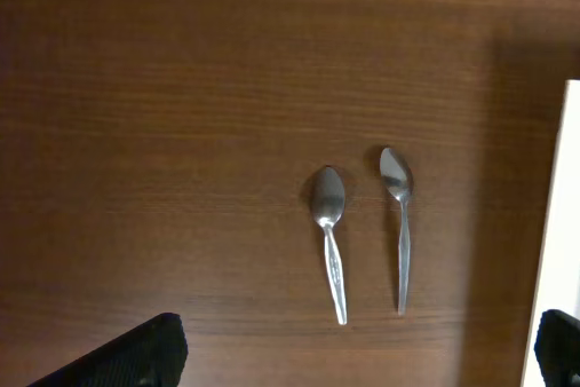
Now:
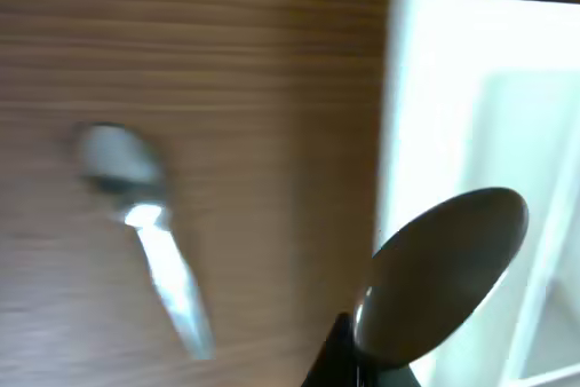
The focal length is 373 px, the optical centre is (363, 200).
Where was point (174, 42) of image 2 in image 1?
[430, 108]
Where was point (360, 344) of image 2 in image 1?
on the gripper
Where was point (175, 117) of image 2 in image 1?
[422, 146]
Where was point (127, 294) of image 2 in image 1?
[371, 253]
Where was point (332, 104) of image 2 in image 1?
[506, 145]
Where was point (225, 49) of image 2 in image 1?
[454, 112]
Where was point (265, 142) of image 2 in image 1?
[466, 165]
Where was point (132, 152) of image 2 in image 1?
[396, 164]
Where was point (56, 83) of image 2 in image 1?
[373, 125]
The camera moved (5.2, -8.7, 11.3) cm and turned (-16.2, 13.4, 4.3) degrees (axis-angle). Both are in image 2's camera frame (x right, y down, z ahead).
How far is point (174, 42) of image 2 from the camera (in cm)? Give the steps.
Match in image 1: (430, 108)
Lens distortion: small
With the camera's turn undone = (430, 108) rotated by (16.2, -13.4, -4.3) degrees = (332, -16)
Shift in x = 332 - 174 = 158 px
Pixels from centre = 332 - 363 = -31 px
Depth = (focal length * move right - pixels from centre * move ahead) / shift = (373 * 5.2 - (-31) * 11.3) / 158 = (1939.6 - (-350.3)) / 158 = 2289.9 / 158 = 14.5 cm
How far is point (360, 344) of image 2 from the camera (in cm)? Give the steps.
Match in image 1: it moves with the camera, so can't triangulate
Depth by eye: about 7.5 cm
